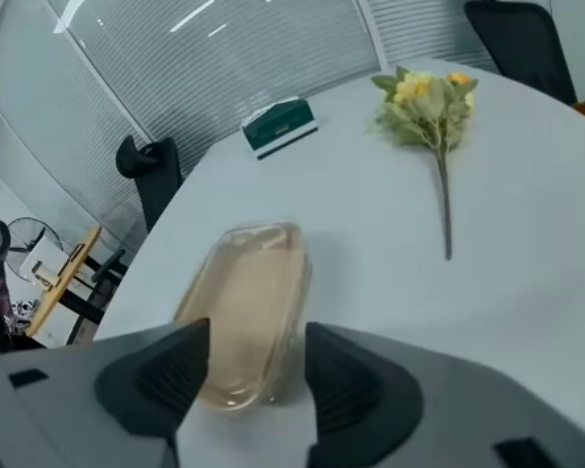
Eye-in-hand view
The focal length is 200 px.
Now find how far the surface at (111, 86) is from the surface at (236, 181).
903 mm
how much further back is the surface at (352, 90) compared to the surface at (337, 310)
384 mm
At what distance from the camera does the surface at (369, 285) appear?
174 mm
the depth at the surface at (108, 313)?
289 mm
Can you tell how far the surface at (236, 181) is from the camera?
422 mm
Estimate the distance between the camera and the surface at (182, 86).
622 mm
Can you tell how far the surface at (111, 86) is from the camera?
546 mm
